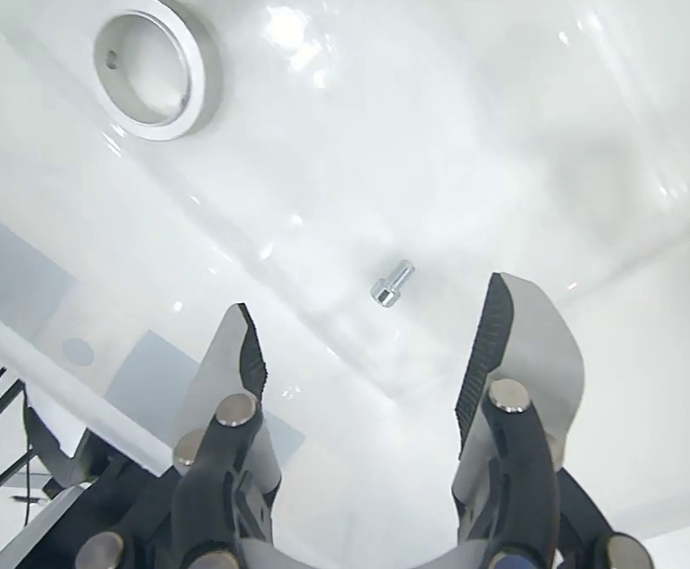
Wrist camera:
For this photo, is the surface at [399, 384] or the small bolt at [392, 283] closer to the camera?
The small bolt at [392, 283]
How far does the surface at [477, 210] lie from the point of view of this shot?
About 16.5 cm
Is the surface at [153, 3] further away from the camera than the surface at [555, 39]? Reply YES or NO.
YES
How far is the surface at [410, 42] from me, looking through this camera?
About 14.3 cm
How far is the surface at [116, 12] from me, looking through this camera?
About 16.1 cm
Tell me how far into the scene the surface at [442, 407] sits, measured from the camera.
About 21.4 cm
